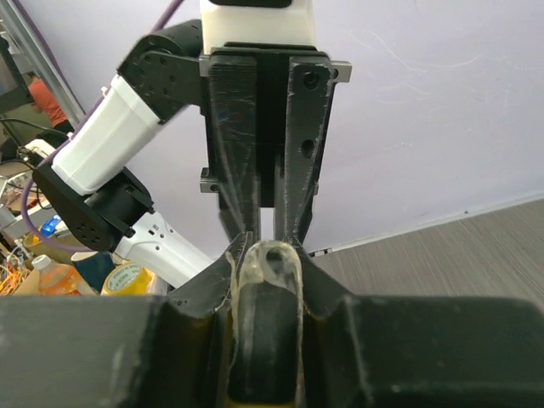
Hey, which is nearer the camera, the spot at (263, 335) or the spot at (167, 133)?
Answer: It's the spot at (263, 335).
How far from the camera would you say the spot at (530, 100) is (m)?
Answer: Roughly 0.617 metres.
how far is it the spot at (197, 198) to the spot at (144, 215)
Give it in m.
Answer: Best guess: 0.312 metres.
